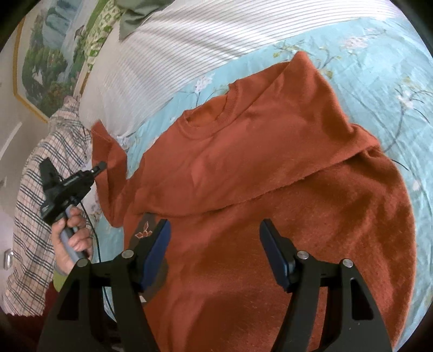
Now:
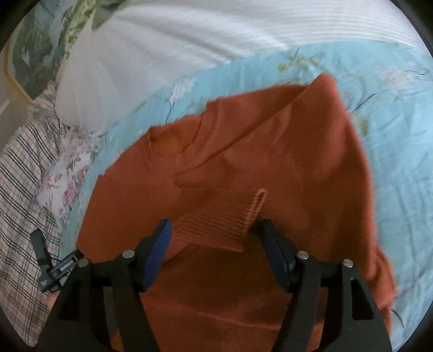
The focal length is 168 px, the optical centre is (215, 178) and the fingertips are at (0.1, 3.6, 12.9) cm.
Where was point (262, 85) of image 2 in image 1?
[264, 68]
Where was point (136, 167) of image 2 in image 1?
[176, 140]
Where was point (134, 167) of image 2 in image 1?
[174, 141]
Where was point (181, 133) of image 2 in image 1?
[213, 107]
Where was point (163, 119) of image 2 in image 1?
[193, 104]
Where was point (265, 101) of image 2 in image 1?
[268, 74]
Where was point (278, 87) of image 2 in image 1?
[274, 65]
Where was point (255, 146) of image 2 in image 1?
[266, 100]
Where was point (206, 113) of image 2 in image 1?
[229, 91]
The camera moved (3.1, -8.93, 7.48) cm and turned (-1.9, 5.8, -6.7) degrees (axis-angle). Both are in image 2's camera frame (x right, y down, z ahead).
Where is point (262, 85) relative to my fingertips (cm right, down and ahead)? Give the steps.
In image 1: (264, 68)
Lens distortion: too large to triangulate
Depth by eye ~ 20.3 cm
Right of the camera ~ 6.6 cm
Down from the camera ~ -13.2 cm
Offset = (right, down, depth) - fingertips = (6.6, -13.2, 20.3) - (0.1, 3.6, 12.9) = (6.5, -16.8, 7.4) cm
Would closing now pinch that exact spot? no
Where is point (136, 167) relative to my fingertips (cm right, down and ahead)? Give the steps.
In image 1: (176, 140)
Lens distortion: small
With the camera's turn undone = (176, 140) rotated by (1.9, -5.8, 6.7) degrees = (162, 127)
Parallax in y = 127 - 167 = -40 px
Pixels from centre = 127 - 178 = -51 px
Depth = (focal length * move down - pixels from centre * move ahead) / parallax = (168 * (-8.93) - (-51) * 7.48) / (-40) = (-1500.24 - (-381.48)) / (-40) = -1118.76 / (-40) = 28.0 cm
Right of the camera ~ -14.4 cm
Down from the camera ~ -2.1 cm
Offset = (right, down, depth) - fingertips = (-14.4, -2.1, 28.0) - (0.1, 3.6, 12.9) = (-14.5, -5.7, 15.1) cm
Would closing now pinch that exact spot? no
